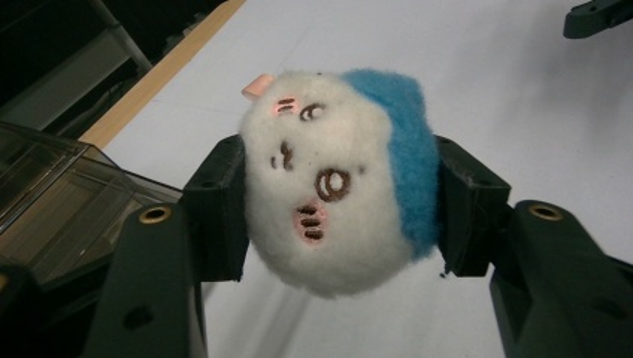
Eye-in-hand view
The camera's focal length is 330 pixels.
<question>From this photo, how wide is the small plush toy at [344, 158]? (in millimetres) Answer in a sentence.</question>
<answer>Side to side, the width of the small plush toy at [344, 158] is about 48 mm.</answer>
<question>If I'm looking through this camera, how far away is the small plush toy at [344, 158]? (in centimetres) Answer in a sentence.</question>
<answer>The camera is separated from the small plush toy at [344, 158] by 7.5 cm.</answer>
